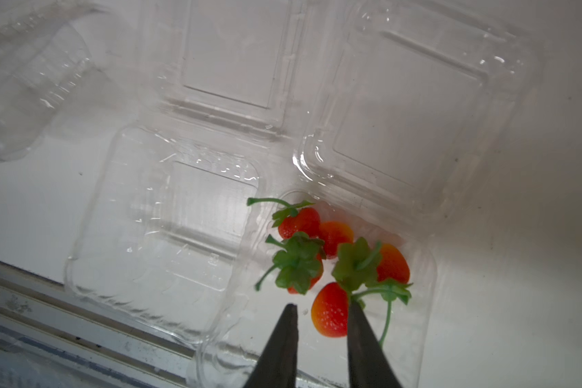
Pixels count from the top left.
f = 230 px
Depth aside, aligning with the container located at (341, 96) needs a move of 0.6 in to the right and 2.8 in up.
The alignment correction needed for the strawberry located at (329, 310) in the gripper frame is 0.3 in to the right and 1.2 in down.
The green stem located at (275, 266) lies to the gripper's left.
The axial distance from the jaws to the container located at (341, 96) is 3.7 in.
